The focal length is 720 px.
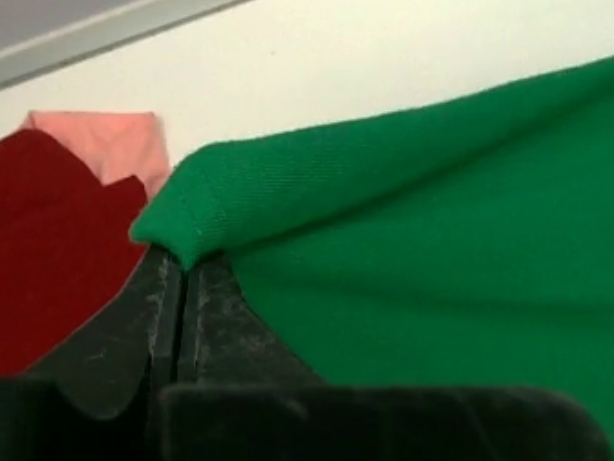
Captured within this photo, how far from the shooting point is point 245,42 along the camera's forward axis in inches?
20.20

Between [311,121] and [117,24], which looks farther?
[117,24]

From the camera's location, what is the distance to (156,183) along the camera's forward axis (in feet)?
1.54

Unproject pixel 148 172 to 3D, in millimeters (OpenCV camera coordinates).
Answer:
(-106, -39, 471)

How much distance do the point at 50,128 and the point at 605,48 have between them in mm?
377

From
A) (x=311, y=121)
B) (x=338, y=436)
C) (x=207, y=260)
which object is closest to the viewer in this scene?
(x=338, y=436)

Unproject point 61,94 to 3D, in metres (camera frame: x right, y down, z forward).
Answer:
(-0.186, -0.103, 0.520)

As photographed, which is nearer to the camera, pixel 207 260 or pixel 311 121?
pixel 207 260

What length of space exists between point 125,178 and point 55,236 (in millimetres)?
56

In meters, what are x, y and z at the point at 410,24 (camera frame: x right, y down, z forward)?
(0.071, -0.144, 0.500)

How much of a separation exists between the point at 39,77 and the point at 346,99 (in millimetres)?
240

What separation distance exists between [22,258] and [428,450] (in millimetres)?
413

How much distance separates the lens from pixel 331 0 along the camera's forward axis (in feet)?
1.69

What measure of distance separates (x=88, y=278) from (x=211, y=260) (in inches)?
11.55

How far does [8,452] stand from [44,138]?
472 millimetres

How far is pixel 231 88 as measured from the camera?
0.50 meters

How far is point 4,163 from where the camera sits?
44.9 centimetres

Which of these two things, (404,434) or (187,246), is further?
(187,246)

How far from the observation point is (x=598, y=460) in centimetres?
3.4

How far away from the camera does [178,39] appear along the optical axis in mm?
522

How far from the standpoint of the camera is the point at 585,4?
48.8cm

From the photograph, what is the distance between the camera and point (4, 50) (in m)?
0.55

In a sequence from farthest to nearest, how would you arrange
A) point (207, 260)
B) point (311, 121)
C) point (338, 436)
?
1. point (311, 121)
2. point (207, 260)
3. point (338, 436)
